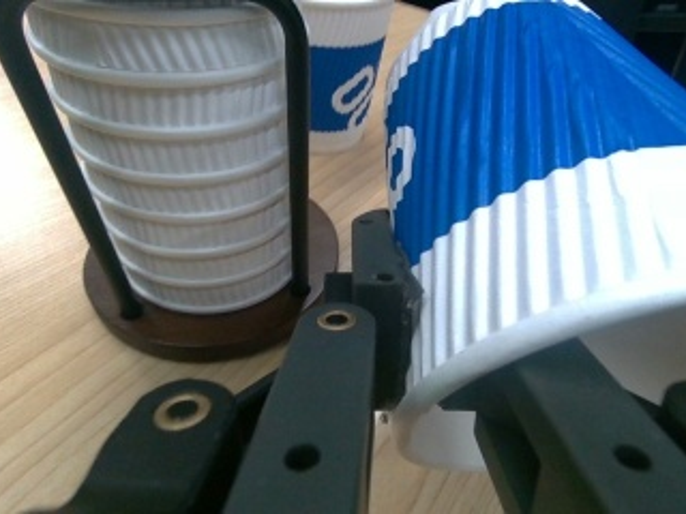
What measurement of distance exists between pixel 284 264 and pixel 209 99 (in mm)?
76

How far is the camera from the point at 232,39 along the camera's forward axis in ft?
0.40

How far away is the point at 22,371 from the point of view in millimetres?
176

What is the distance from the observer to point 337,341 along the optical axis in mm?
70

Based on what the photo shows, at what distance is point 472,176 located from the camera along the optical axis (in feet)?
0.26

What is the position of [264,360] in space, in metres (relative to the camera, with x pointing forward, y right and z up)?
(0.183, -0.030, -0.040)

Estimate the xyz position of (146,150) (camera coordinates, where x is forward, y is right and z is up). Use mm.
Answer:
(135, -55, 30)

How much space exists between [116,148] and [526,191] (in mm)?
115

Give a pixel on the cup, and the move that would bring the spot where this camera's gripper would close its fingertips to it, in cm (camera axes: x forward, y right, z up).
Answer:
(564, 170), offset (-4.3, 1.6, 1.5)

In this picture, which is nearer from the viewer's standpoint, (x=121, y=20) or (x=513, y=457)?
(x=513, y=457)

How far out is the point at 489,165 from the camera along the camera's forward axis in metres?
0.08

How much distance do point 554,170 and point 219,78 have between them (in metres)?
0.09

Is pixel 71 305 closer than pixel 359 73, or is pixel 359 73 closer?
pixel 71 305

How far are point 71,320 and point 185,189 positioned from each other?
0.09 meters

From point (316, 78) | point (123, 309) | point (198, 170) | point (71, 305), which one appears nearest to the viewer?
point (198, 170)

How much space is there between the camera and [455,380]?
0.07 metres

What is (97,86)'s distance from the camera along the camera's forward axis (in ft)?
0.41

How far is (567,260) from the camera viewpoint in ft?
0.21
